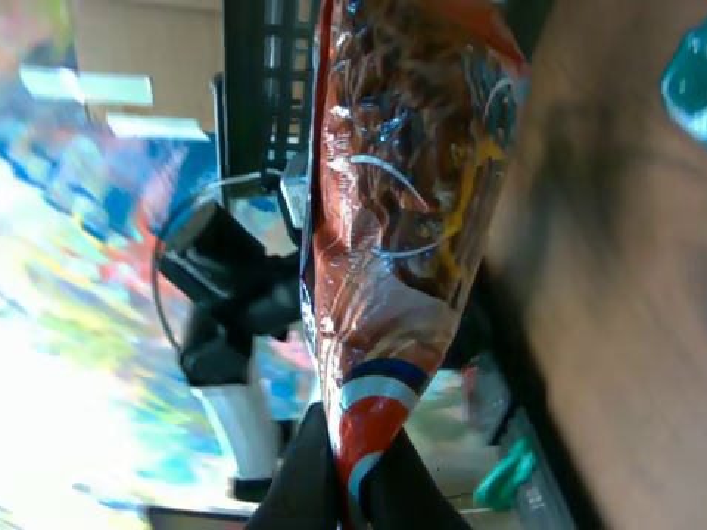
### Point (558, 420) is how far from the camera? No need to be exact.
The camera is 35 cm from point (558, 420).

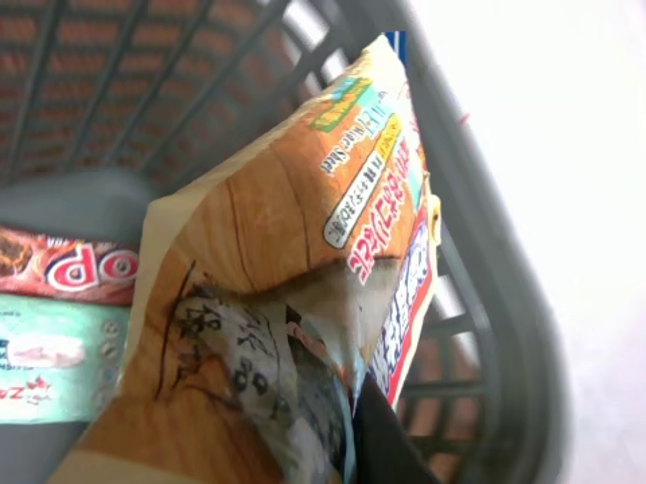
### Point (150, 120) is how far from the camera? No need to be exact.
The camera is 29 cm from point (150, 120).

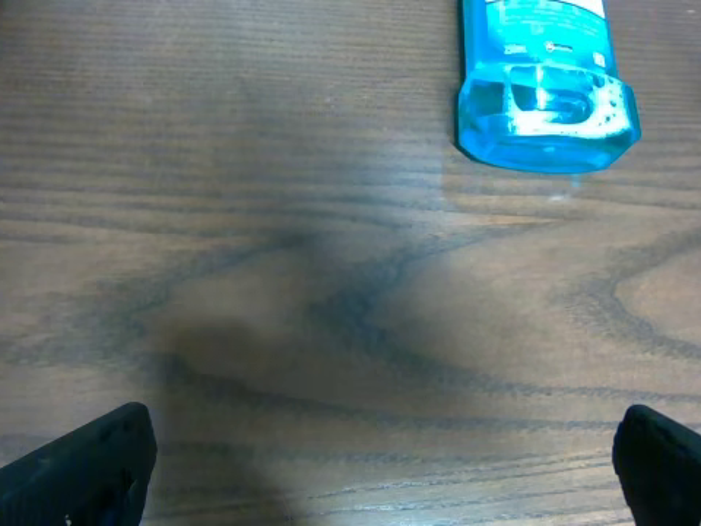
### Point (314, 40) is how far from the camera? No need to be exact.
The camera is 22 cm from point (314, 40).

